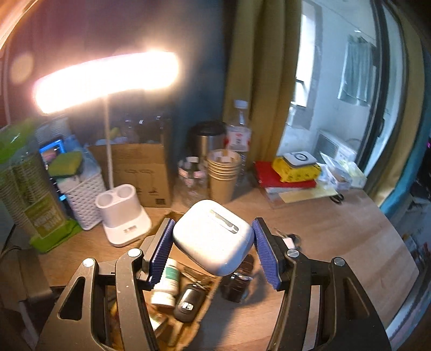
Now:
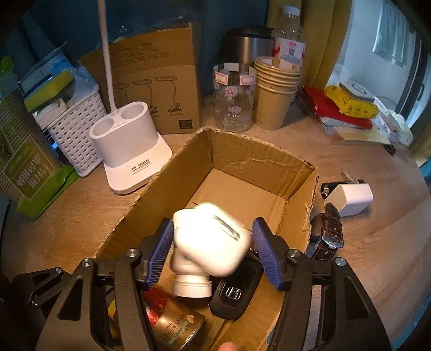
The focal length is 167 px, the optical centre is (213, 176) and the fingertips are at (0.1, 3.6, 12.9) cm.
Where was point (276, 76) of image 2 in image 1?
[221, 169]
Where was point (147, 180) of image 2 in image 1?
[135, 239]
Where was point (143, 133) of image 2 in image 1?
[132, 208]
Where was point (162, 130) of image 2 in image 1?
[144, 204]
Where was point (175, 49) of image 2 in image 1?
[152, 154]
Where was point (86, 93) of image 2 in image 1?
[93, 172]
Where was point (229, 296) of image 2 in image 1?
[185, 308]
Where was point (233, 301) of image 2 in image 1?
[188, 311]
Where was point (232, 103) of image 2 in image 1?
[191, 189]
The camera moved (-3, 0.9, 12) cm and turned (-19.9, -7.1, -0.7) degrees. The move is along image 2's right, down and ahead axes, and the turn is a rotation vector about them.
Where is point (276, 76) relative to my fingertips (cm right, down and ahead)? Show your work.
Match in image 1: (221, 169)
Lens distortion: too large to triangulate
Depth: about 18.6 cm
Right of the camera: about 8.7 cm
Down from the camera: about -13.6 cm
Offset = (right, down, depth) - fingertips = (8.7, -13.6, 18.6) - (0.1, 3.6, 12.9) = (8.6, -17.2, 5.7) cm
Between the fingers? no
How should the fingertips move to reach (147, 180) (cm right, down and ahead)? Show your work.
Match in image 1: (135, 239)
Lens distortion: too large to triangulate
Depth: about 20.7 cm
Right of the camera: about -8.7 cm
Down from the camera: about 0.5 cm
Offset = (right, down, depth) - fingertips = (-8.7, 0.5, 20.7) - (0.1, 3.6, 12.9) = (-8.8, -3.1, 7.8) cm
Between the fingers? no
